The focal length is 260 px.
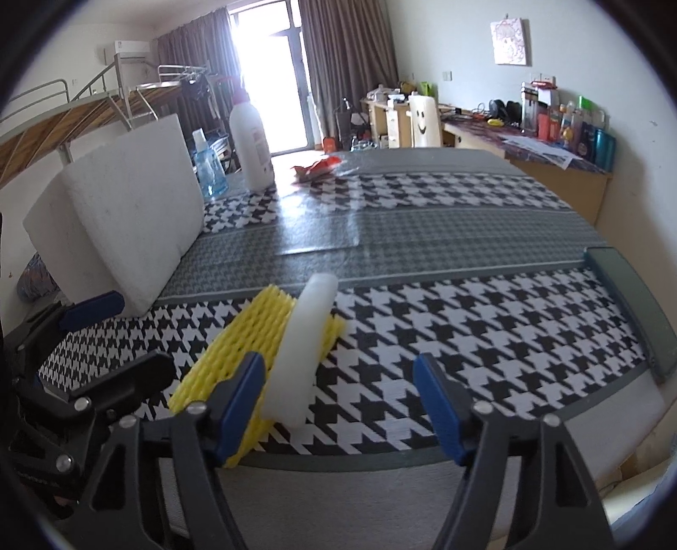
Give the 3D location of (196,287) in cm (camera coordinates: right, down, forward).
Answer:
(-13.3, -0.1, 21.8)

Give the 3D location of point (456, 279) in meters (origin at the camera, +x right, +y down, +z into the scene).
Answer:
(0.089, -0.007, 0.184)

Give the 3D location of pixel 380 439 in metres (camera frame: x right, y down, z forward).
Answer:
(0.020, 0.074, 0.111)

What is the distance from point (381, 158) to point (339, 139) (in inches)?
124.75

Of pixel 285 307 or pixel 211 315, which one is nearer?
pixel 285 307

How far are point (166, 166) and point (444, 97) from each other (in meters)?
2.353

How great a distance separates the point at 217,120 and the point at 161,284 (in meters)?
3.668

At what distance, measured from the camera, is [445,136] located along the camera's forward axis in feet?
2.751

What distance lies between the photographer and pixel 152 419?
123 mm

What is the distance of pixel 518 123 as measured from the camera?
78.3 cm

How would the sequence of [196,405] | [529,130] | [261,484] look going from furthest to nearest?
[529,130]
[261,484]
[196,405]

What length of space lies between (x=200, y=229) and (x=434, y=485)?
349 millimetres

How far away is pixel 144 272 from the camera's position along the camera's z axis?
0.640 ft

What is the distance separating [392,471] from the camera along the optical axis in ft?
0.321

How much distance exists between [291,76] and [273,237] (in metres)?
3.856

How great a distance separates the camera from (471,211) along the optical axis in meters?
0.257

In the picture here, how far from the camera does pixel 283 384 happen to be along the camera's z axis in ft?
0.398

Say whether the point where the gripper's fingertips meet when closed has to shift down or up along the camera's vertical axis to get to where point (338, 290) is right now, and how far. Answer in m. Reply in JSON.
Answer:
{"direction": "up", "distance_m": 0.035}

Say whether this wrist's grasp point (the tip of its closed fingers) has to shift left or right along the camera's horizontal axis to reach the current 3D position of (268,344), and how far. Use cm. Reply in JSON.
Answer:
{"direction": "left", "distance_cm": 4.3}

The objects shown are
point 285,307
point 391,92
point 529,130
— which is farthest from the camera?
point 391,92

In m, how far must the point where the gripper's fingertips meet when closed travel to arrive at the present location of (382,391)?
0.029

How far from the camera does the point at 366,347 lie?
0.501ft

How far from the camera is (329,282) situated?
0.176 meters

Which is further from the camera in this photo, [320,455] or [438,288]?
[438,288]

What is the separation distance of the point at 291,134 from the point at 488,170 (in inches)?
147.60

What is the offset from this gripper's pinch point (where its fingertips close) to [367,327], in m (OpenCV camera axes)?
(0.017, -0.012, 0.034)

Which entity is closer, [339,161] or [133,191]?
[133,191]
